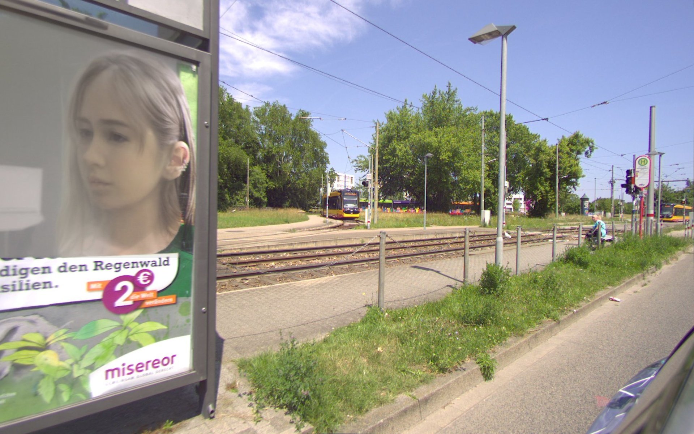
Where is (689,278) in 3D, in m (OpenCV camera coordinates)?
(8.06, 1.47, 8.35)

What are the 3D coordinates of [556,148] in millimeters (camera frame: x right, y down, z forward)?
(32022, -9255, 53728)

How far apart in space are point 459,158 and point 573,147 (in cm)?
1889

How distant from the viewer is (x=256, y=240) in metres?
13.9

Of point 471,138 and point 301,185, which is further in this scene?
point 301,185

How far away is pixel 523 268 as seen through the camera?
25.6 ft

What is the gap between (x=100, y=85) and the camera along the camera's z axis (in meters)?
1.77

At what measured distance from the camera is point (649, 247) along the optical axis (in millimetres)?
10279

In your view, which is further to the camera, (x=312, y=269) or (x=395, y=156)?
(x=395, y=156)

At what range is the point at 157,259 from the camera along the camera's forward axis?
9.21 m

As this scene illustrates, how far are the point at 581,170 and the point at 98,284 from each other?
58.9m

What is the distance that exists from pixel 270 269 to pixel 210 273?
4.21ft

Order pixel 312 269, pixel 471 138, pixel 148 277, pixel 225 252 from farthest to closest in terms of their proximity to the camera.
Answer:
pixel 471 138 > pixel 225 252 > pixel 312 269 > pixel 148 277

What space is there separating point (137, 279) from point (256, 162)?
73932mm

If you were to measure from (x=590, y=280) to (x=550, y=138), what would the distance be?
5400 cm

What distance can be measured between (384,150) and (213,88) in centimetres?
5865

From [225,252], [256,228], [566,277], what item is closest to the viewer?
[566,277]

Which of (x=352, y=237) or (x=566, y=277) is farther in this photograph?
(x=352, y=237)

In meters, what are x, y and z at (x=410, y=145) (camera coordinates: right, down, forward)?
(10.81, -10.27, 56.57)

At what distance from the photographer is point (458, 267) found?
755 centimetres

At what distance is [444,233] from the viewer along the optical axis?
752 inches

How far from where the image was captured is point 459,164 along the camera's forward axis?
51.7 metres

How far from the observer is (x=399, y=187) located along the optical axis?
196ft
